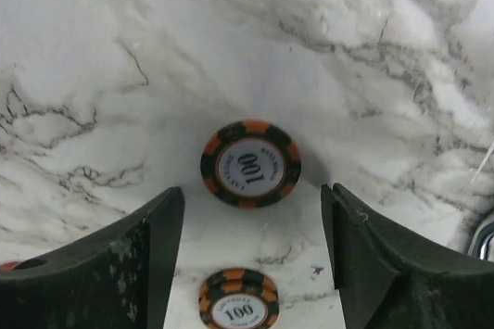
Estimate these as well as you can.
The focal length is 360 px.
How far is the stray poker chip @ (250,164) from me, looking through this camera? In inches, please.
5.7in.
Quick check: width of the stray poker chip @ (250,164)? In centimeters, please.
My estimate is 4.0cm.
